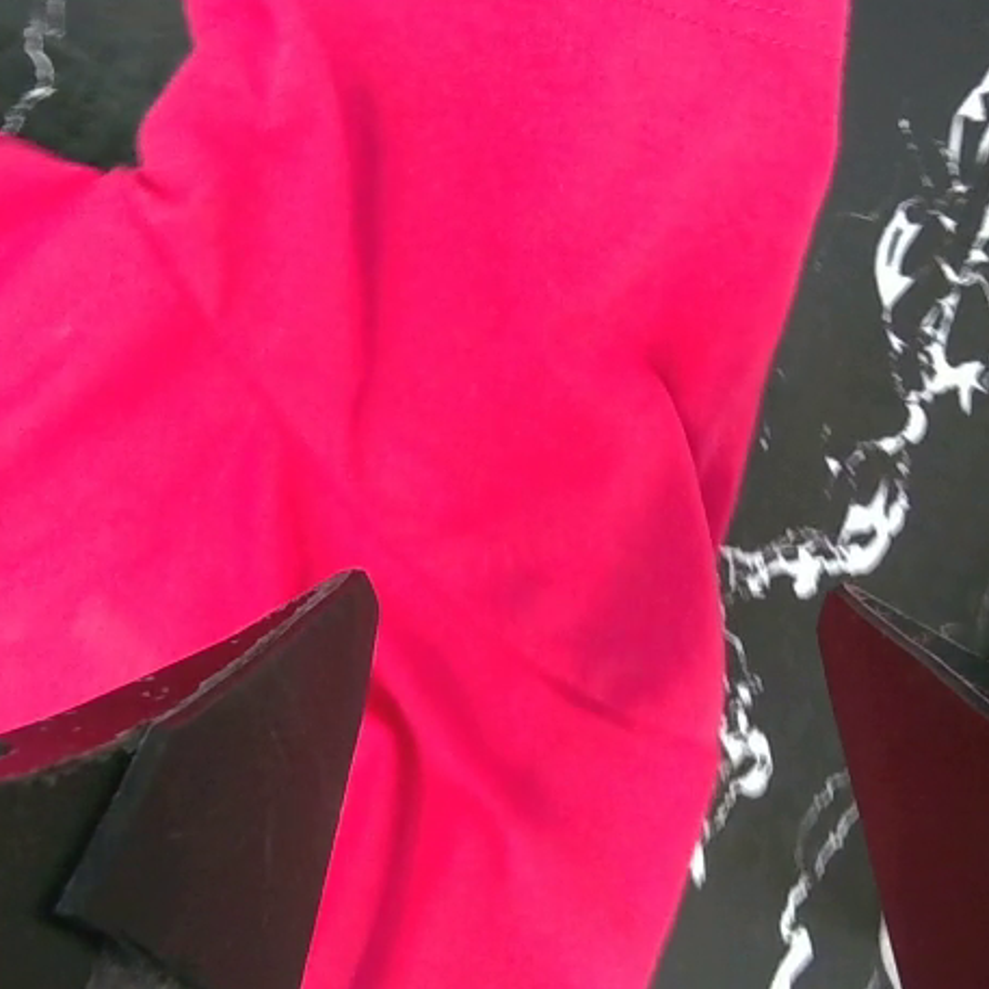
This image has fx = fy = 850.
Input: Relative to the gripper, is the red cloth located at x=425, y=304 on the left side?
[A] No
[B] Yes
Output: B
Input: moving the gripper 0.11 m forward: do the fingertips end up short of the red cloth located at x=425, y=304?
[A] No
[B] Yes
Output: A
